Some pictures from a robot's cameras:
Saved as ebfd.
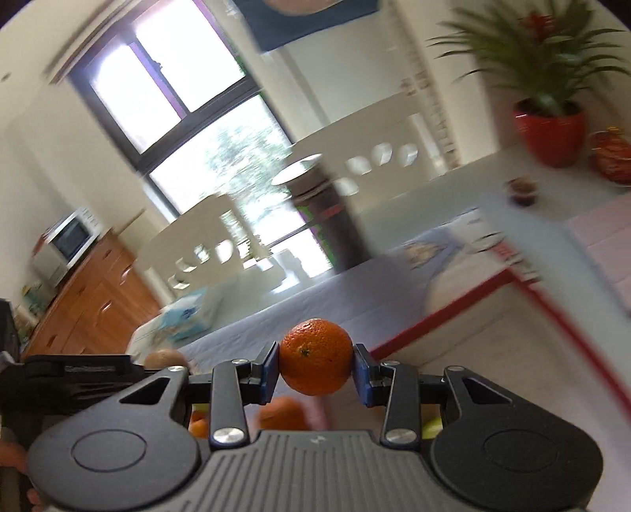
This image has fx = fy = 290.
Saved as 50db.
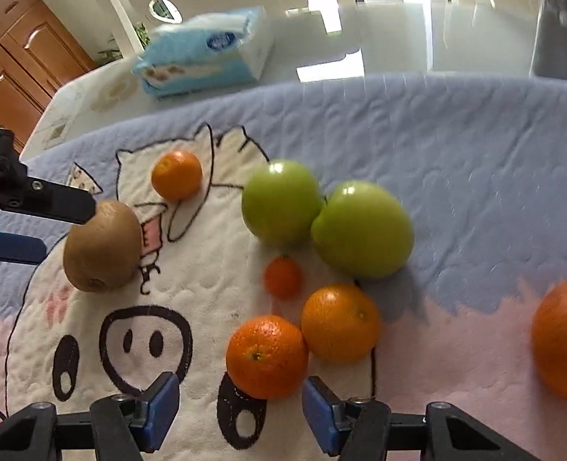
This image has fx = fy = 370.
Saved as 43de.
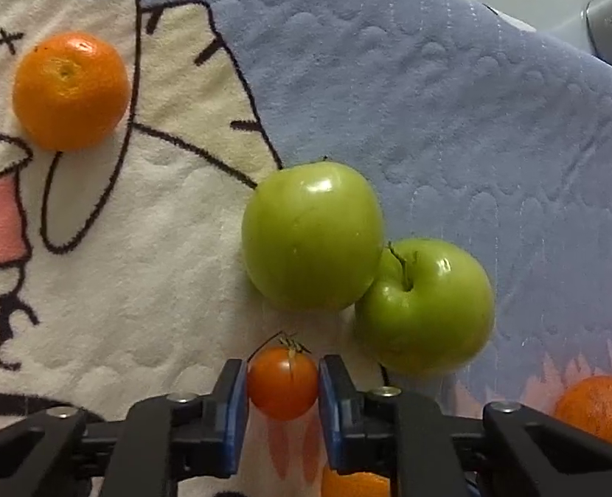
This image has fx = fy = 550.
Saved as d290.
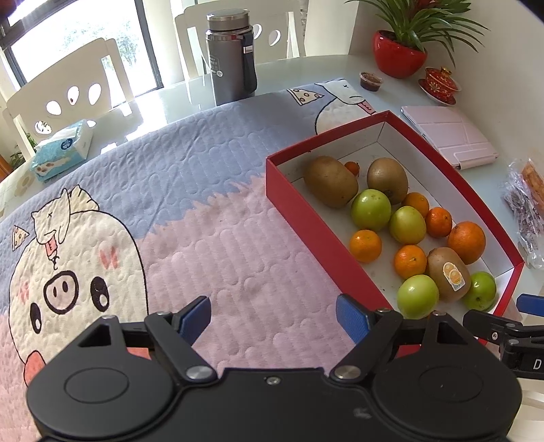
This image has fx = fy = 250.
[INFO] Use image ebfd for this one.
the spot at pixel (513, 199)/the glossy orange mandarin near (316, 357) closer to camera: The glossy orange mandarin near (316, 357).
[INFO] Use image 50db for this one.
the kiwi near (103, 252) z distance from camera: 21 cm.
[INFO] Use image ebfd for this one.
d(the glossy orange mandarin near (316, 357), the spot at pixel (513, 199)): 47 cm.
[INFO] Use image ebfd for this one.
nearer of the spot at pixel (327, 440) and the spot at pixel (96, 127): The spot at pixel (327, 440).
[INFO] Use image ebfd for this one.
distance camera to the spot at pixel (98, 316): 132 cm.
